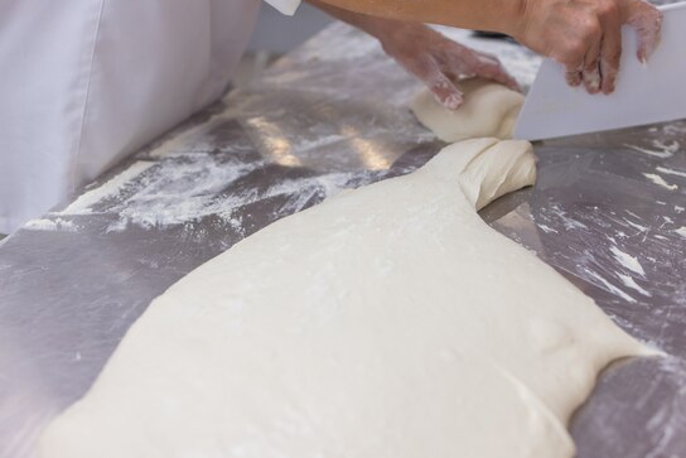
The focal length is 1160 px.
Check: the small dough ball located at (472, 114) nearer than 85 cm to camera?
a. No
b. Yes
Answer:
a.
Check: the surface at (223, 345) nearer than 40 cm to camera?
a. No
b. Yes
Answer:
a.
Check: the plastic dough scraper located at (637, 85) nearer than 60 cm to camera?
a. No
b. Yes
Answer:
a.
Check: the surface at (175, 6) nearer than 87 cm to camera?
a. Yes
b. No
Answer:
b.
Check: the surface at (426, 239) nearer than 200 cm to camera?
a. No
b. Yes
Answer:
b.
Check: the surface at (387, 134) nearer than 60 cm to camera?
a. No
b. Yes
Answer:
a.
